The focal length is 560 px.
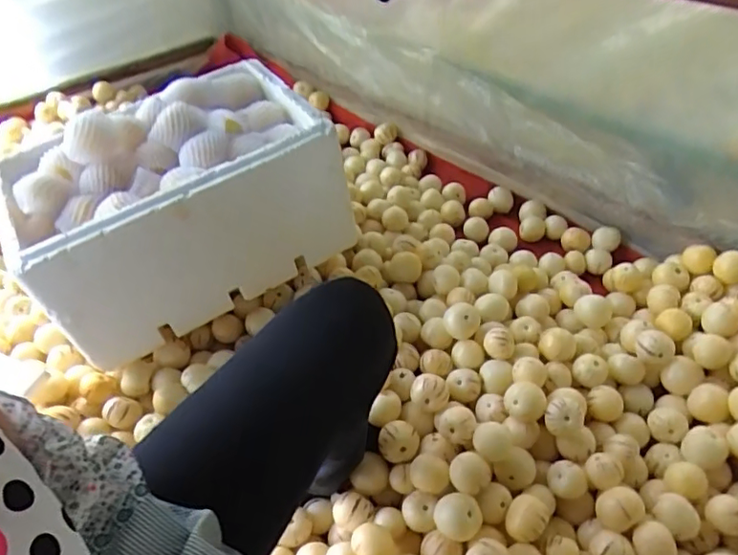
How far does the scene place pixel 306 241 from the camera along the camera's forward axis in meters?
0.89

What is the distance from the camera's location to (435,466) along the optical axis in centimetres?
70.1

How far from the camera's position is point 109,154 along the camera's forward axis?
0.79 metres

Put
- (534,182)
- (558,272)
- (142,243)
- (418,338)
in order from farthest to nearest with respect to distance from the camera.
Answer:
1. (534,182)
2. (558,272)
3. (418,338)
4. (142,243)

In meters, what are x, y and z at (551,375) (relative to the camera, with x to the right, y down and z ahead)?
(0.266, 0.143, 0.808)

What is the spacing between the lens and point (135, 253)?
770 mm

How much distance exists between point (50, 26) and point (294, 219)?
1245 millimetres

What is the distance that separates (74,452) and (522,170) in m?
1.00

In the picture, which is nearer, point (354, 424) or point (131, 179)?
point (354, 424)

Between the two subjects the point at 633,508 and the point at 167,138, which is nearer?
the point at 633,508

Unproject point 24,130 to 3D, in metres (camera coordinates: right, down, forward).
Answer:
(-0.840, -0.357, 1.413)

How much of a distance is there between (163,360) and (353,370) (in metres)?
0.51

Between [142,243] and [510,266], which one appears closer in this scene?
[142,243]

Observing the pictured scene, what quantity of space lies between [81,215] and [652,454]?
83.1cm

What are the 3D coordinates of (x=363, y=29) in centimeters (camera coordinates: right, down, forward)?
(-1.0, -52.7, 121.0)

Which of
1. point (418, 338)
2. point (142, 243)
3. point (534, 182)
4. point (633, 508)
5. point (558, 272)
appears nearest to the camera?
point (633, 508)

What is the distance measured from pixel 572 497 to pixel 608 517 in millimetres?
51

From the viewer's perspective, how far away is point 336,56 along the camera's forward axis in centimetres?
132.7

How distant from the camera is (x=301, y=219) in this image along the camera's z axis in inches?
33.55

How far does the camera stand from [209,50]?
155.4 cm

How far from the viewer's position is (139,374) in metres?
0.87

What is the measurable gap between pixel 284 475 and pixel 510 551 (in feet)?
0.96

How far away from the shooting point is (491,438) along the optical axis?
2.358 ft
